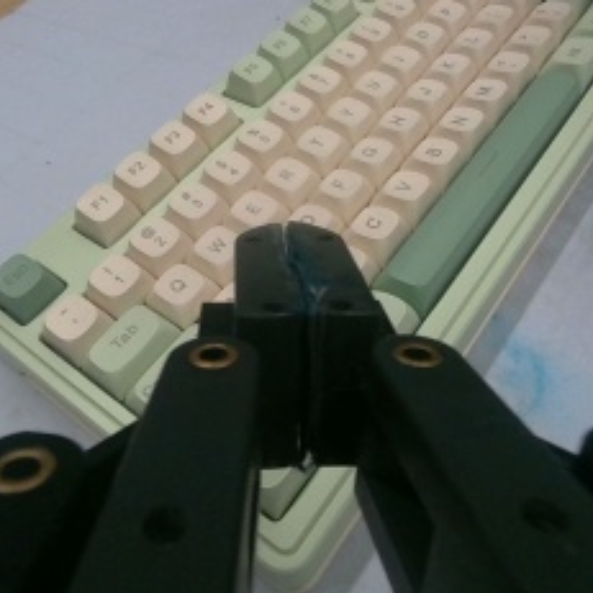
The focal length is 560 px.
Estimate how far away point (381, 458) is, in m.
0.080
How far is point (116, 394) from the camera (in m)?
0.161
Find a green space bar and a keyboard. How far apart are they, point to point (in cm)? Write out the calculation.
Green space bar: at (432, 252), depth ≈ 16.7 cm
Keyboard: at (404, 127), depth ≈ 19.8 cm
Offset across the image ≈ 4.8 cm
Depth offset = 19.8 - 16.7 = 3.1 cm
Distance = sqrt(offset across the image^2 + depth offset^2) = sqrt(4.8^2 + 3.1^2) = 5.7 cm
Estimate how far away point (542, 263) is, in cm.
19.0
